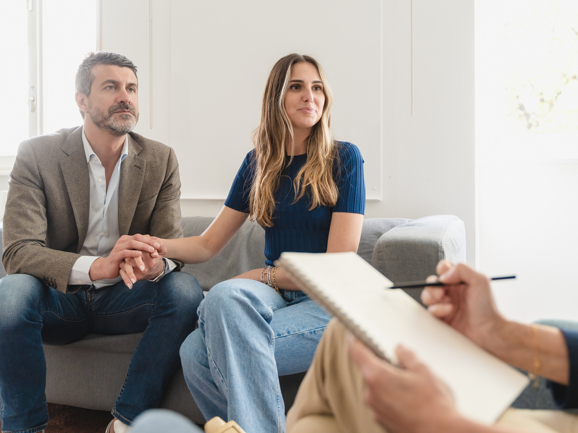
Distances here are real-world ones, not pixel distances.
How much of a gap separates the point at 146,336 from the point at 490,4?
207 centimetres

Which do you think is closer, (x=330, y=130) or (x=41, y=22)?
(x=330, y=130)

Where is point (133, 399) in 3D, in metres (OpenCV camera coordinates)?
(-0.46, 0.55, 1.48)

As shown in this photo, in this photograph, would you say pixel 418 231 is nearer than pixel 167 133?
Yes

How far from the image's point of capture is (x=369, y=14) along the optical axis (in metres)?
2.32

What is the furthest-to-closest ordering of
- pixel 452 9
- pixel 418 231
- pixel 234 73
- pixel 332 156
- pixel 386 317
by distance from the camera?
pixel 234 73
pixel 452 9
pixel 332 156
pixel 418 231
pixel 386 317

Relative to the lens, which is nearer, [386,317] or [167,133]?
[386,317]

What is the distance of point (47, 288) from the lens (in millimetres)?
1554

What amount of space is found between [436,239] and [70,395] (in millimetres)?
1340

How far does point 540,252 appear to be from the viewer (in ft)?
7.09

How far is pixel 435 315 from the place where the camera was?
2.25 feet

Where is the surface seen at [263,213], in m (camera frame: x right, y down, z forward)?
(-0.08, -0.01, 1.62)

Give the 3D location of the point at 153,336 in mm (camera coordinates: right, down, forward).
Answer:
(-417, 371, 1523)

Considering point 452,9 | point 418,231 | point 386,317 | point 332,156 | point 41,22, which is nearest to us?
point 386,317

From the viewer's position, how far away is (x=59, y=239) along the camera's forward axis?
66.8 inches

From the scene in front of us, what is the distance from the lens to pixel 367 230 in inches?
78.0

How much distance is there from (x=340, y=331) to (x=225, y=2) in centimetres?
239

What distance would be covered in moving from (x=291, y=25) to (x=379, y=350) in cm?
227

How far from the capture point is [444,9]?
218cm

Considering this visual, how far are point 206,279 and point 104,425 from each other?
698 millimetres

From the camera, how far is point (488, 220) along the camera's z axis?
224cm

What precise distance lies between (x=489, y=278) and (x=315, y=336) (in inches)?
27.4

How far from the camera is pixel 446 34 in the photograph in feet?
7.16
